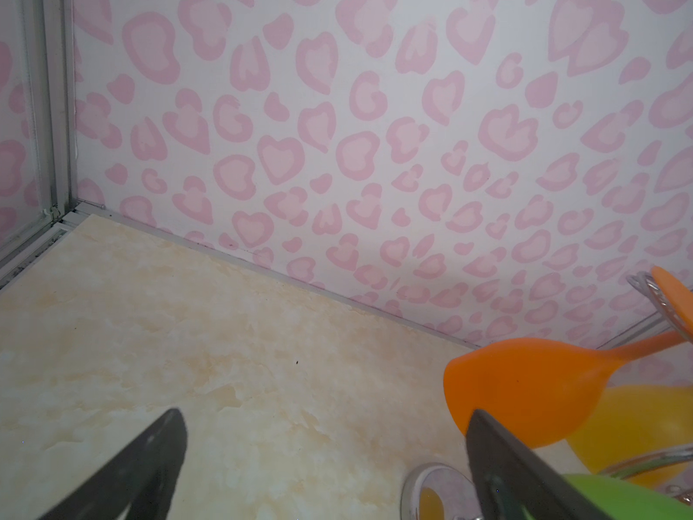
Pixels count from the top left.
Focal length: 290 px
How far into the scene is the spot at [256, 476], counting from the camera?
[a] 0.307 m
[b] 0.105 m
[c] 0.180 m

[a]

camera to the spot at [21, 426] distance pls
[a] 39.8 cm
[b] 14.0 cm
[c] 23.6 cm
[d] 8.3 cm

[c]

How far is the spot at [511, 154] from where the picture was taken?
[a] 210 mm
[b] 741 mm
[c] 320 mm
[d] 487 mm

[d]

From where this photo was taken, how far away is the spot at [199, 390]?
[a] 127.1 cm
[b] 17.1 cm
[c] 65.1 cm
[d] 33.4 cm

[d]

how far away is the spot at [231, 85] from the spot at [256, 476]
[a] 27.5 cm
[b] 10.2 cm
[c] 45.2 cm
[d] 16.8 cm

[c]

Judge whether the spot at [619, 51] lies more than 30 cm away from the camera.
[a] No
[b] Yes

[b]

